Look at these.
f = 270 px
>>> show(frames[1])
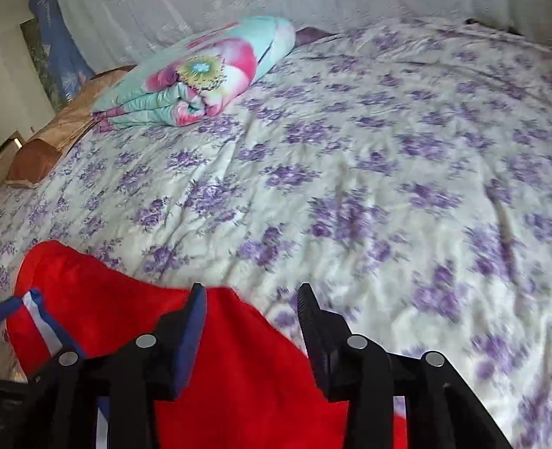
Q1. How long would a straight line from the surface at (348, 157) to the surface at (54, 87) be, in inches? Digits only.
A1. 71.5

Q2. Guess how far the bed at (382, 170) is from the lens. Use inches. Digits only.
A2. 11.1

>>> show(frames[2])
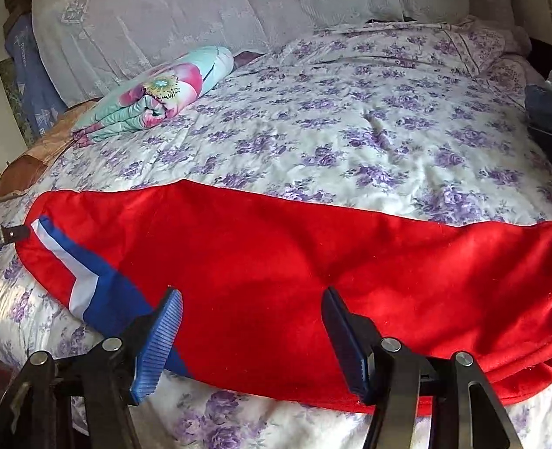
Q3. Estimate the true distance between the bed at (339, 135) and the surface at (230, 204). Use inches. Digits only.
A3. 7.4

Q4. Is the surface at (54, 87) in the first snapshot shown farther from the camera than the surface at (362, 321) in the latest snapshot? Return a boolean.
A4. True

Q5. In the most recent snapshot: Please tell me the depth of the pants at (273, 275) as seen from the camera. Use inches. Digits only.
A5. 7.2

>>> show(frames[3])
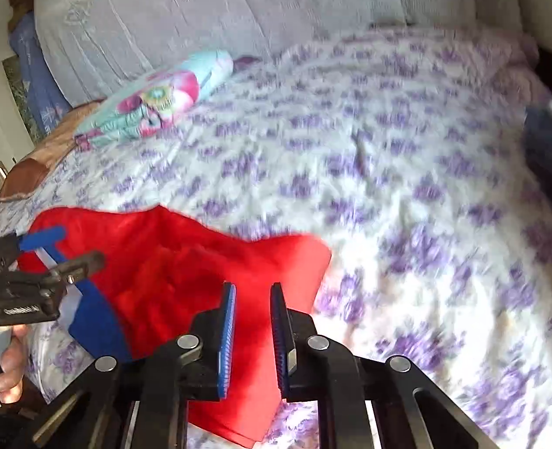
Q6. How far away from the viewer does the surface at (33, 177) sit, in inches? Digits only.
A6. 23.1

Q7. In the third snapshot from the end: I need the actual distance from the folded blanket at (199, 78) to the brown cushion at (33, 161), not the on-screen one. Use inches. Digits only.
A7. 22.4

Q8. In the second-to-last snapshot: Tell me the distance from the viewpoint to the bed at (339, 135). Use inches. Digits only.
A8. 13.5

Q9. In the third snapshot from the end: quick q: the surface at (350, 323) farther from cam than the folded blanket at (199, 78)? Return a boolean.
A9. False

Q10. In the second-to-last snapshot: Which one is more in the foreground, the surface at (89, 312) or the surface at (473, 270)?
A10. surface at (473, 270)

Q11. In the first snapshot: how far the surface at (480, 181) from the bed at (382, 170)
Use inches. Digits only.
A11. 4.9

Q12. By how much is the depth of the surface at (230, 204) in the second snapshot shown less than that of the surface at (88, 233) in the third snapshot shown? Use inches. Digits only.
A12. 2.5

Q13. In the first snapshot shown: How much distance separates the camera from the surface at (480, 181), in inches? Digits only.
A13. 9.5

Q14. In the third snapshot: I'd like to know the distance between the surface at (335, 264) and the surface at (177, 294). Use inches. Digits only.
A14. 5.2

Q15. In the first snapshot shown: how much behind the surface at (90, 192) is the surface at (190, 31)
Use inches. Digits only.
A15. 12.0

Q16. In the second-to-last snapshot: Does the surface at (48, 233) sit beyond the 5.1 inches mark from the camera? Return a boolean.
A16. True

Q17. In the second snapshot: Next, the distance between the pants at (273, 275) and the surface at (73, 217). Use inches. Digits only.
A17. 11.1

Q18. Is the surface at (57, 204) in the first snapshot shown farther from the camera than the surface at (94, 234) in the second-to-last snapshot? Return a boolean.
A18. True

